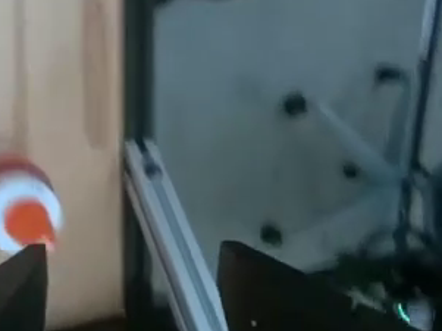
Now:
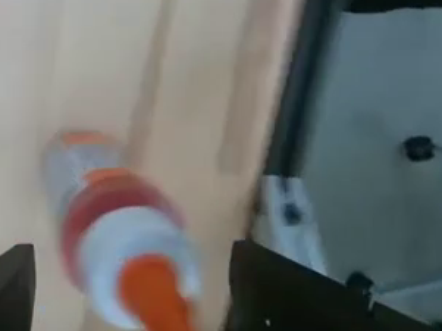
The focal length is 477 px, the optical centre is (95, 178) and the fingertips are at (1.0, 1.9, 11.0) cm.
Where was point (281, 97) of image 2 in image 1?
[124, 79]
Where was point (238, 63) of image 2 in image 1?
[85, 58]
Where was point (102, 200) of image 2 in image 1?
out of view
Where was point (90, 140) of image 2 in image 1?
out of view
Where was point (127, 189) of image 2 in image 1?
[11, 167]
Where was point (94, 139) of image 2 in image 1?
out of view
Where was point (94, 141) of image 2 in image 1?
out of view
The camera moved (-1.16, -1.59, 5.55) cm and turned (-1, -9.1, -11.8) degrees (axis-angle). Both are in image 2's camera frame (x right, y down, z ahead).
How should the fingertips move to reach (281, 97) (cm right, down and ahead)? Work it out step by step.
Same point in image 1: (124, 79)
Lens distortion: small
Without the rotation = (124, 79) rotated by (1, 9.1, 11.8) degrees = (223, 84)
Disparity in x = 223 - 281 = -58 px
Pixels from centre = 223 - 95 = 128 px
Depth = (focal length * move right - pixels from centre * move ahead) / disparity = (477 * (-1.16) - 128 * 5.55) / (-58) = (-553.32 - 710.4) / (-58) = -1263.72 / (-58) = 21.8 cm
Right of the camera = (x - centre x) * depth / focal length = (281 - 95) * 21.8 / 477 = 8.5 cm
Down from the camera = (y - centre y) * depth / focal length = (97 - 178) * 21.8 / 477 = -3.7 cm
Offset = (right, down, depth) - fingertips = (8.5, -3.7, 21.8) - (1.0, 1.9, 11.0) = (7.5, -5.6, 10.8) cm
If I closed now, would that point be between the fingertips? no
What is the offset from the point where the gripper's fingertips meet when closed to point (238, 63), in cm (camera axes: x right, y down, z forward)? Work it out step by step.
Same point in image 1: (85, 58)
Lens distortion: small
Without the rotation = (85, 58) rotated by (1, 9.1, 11.8) degrees = (187, 56)
Disparity in x = 187 - 238 = -51 px
Pixels from centre = 187 - 95 = 92 px
Depth = (focal length * move right - pixels from centre * move ahead) / disparity = (477 * (-1.16) - 92 * 5.55) / (-51) = (-553.32 - 510.6) / (-51) = -1063.92 / (-51) = 20.9 cm
Right of the camera = (x - centre x) * depth / focal length = (238 - 95) * 20.9 / 477 = 6.3 cm
Down from the camera = (y - centre y) * depth / focal length = (63 - 178) * 20.9 / 477 = -5.0 cm
Offset = (right, down, depth) - fingertips = (6.3, -5.0, 20.9) - (1.0, 1.9, 11.0) = (5.3, -6.9, 9.9) cm
If I closed now, would that point be between the fingertips? no
